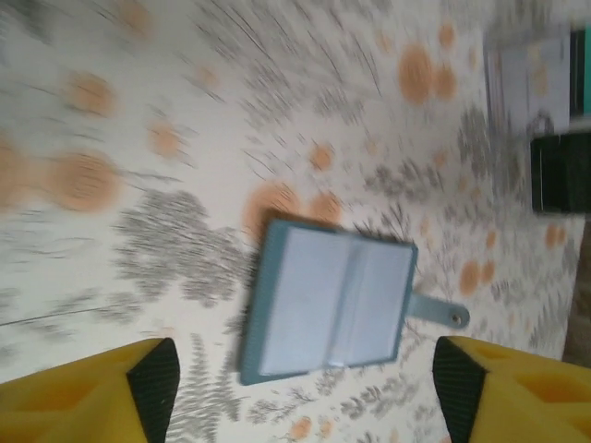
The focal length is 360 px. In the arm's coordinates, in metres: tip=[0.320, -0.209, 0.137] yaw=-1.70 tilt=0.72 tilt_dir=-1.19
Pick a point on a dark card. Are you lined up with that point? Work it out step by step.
Dark card: pixel (560, 171)
Where the gripper would land, going straight down: (163, 265)
Offset right in the image ≈ 0.381 m
Offset up in the image ≈ 0.047 m
Image right, in the arm's axes = (cos(yaw), sin(yaw)) = (cos(-1.70), sin(-1.70)) = (-0.129, -0.992)
Image up, in the arm's axes = (-sin(yaw), cos(yaw)) = (0.992, -0.129)
Move = offset right * image right + offset up * image up = 0.381 * (-0.129, -0.992) + 0.047 * (0.992, -0.129) = (-0.003, -0.384) m
Goal = tip + move = (0.320, -0.209) + (-0.003, -0.384) = (0.317, -0.593) m
Distance to move = sqrt((-0.003)^2 + (-0.384)^2) = 0.384 m
Lined up (within 0.02 m)? 0.384 >= 0.02, so no
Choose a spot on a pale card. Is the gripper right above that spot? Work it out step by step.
Pale card: pixel (531, 84)
Where the gripper would land, going straight down: (163, 265)
Offset right in the image ≈ 0.332 m
Offset up in the image ≈ 0.129 m
Image right, in the arm's axes = (cos(yaw), sin(yaw)) = (cos(-1.70), sin(-1.70)) = (-0.129, -0.992)
Image up, in the arm's axes = (-sin(yaw), cos(yaw)) = (0.992, -0.129)
Move = offset right * image right + offset up * image up = 0.332 * (-0.129, -0.992) + 0.129 * (0.992, -0.129) = (0.085, -0.346) m
Goal = tip + move = (0.320, -0.209) + (0.085, -0.346) = (0.405, -0.555) m
Distance to move = sqrt(0.085^2 + (-0.346)^2) = 0.356 m
Lined up (within 0.02 m)? 0.356 >= 0.02, so no
